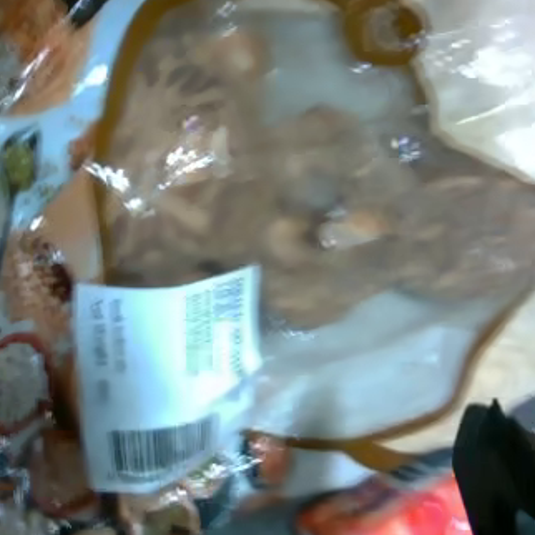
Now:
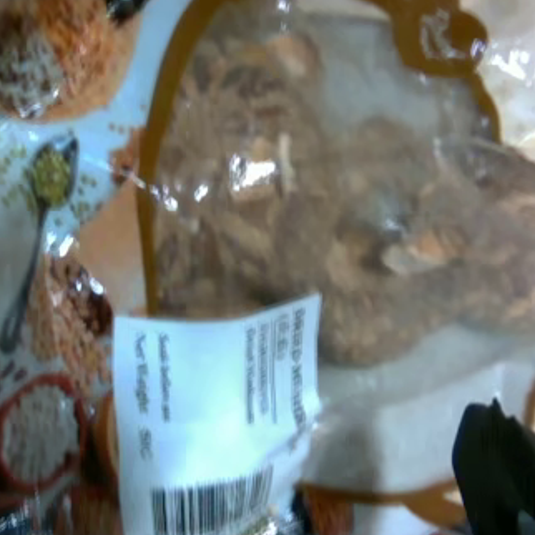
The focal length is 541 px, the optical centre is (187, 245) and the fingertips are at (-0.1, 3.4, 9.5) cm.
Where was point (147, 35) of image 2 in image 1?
[101, 37]
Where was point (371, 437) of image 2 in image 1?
[313, 390]
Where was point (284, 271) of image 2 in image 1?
[222, 245]
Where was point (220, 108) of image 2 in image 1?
[164, 103]
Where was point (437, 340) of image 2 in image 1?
[373, 306]
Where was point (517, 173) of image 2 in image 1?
[446, 157]
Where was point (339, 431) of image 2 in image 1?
[284, 384]
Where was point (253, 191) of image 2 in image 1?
[193, 176]
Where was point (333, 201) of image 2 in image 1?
[268, 184]
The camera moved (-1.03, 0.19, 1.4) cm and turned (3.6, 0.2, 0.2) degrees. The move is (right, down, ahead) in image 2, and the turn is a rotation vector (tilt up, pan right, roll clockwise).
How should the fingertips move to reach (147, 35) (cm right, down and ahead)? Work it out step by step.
Match in image 1: (101, 37)
Lens distortion: small
Without the rotation = (101, 37) rotated by (-3.6, -0.2, -0.2) degrees = (100, 75)
Disparity in x = 100 − 147 = -47 px
Pixels from centre = 100 − 187 = -87 px
Depth = (focal length × move right − pixels from centre × move ahead) / disparity = (541 × (-1.03) − (-87) × 1.4) / (-47) = (-557.23 − (-121.8)) / (-47) = -435.43 / (-47) = 9.3 cm
Right of the camera = (x − centre x) × depth / focal length = (147 − 187) × 9.3 / 541 = -0.7 cm
Down from the camera = (y − centre y) × depth / focal length = (35 − 245) × 9.3 / 541 = -3.6 cm
From the fingertips = (right, down, depth) − fingertips = (-0.7, -3.6, 9.3) − (-0.1, 3.4, 9.5) = (-0.6, -7.0, -0.2) cm
Between the fingers? no
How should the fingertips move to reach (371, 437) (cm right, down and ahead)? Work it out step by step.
Match in image 1: (313, 390)
Lens distortion: small
Without the rotation = (313, 390) rotated by (-3.6, -0.2, -0.2) degrees = (314, 427)
Disparity in x = 314 − 371 = -57 px
Pixels from centre = 314 − 187 = 127 px
Depth = (focal length × move right − pixels from centre × move ahead) / disparity = (541 × (-1.03) − 127 × 1.4) / (-57) = (-557.23 − 177.8) / (-57) = -735.03 / (-57) = 12.9 cm
Right of the camera = (x − centre x) × depth / focal length = (371 − 187) × 12.9 / 541 = 4.4 cm
Down from the camera = (y − centre y) × depth / focal length = (437 − 245) × 12.9 / 541 = 4.6 cm
From the fingertips = (right, down, depth) − fingertips = (4.4, 4.6, 12.9) − (-0.1, 3.4, 9.5) = (4.5, 1.2, 3.4) cm
Between the fingers? no
